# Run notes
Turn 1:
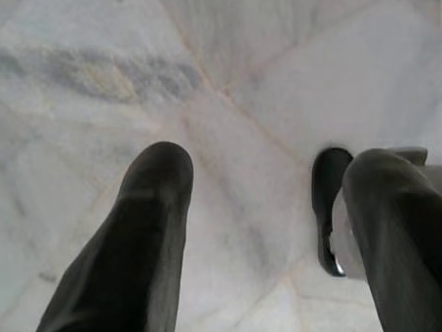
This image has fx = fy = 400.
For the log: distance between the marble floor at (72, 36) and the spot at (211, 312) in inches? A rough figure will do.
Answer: 20
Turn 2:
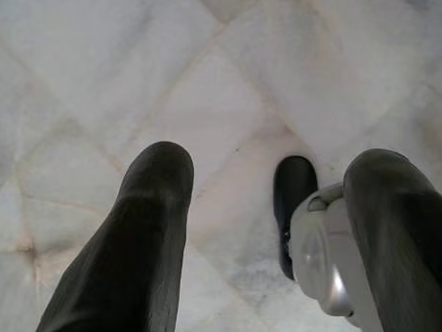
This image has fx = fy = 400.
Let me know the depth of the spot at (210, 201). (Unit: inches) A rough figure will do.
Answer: 26
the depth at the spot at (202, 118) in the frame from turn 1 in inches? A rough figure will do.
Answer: 25
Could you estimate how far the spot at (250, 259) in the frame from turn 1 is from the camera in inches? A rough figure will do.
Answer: 25
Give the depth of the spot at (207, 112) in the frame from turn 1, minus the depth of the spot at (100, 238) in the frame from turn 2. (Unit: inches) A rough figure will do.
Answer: 22
